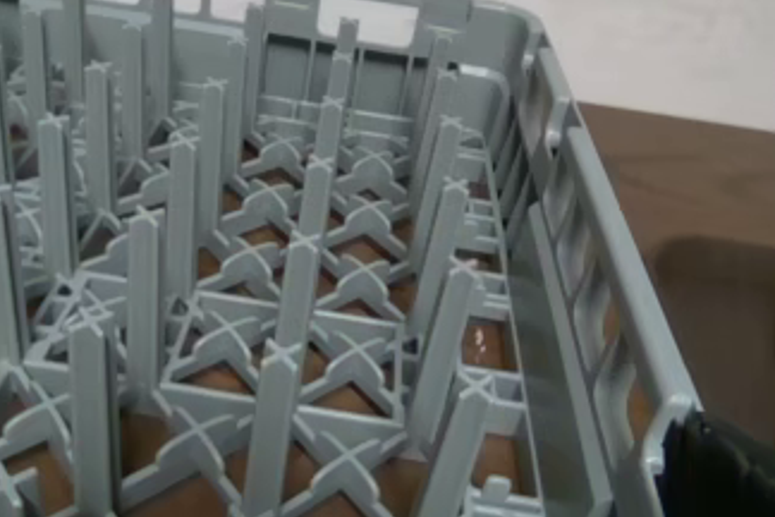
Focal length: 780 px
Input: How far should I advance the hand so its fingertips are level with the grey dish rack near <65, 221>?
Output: The grey dish rack near <65, 221>: 21.8 cm.
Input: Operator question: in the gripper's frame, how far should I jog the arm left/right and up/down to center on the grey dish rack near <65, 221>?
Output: The gripper should go 10.7 cm to the left and 8.8 cm down.
